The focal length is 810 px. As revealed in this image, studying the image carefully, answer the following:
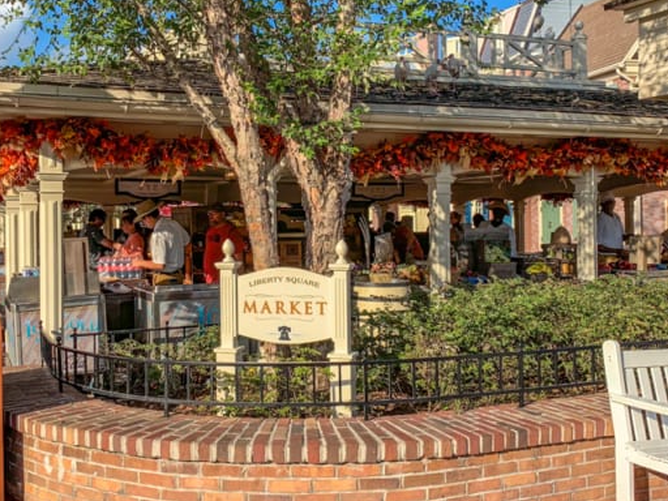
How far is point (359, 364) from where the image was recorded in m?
4.67

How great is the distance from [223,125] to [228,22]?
2.31m

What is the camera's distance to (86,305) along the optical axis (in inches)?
307

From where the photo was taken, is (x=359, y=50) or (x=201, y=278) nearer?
(x=359, y=50)

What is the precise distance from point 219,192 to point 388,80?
8388 millimetres

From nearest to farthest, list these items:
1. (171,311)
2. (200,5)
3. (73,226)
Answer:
(200,5)
(171,311)
(73,226)

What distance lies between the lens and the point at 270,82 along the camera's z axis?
5.60 metres

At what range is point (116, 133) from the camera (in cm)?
783

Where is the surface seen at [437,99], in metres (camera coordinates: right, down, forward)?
(1.17, -1.72, 9.30)

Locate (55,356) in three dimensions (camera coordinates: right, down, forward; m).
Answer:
(-2.00, 0.76, 5.71)

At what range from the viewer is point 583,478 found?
4.70 meters

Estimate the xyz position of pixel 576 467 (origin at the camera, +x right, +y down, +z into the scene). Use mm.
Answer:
(1351, 1216, 4667)

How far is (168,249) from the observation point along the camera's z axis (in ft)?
28.7

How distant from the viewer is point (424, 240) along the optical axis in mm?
18234

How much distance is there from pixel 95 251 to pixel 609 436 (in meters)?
9.18

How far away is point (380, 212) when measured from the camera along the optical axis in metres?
22.9

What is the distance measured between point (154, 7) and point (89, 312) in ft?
10.4

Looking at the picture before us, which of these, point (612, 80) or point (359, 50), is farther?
point (612, 80)

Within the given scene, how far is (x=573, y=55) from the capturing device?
12399 millimetres

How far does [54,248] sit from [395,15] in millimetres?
3806

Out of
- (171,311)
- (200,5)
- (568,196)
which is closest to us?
(200,5)

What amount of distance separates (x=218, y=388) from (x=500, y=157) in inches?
233

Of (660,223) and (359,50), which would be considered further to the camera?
(660,223)
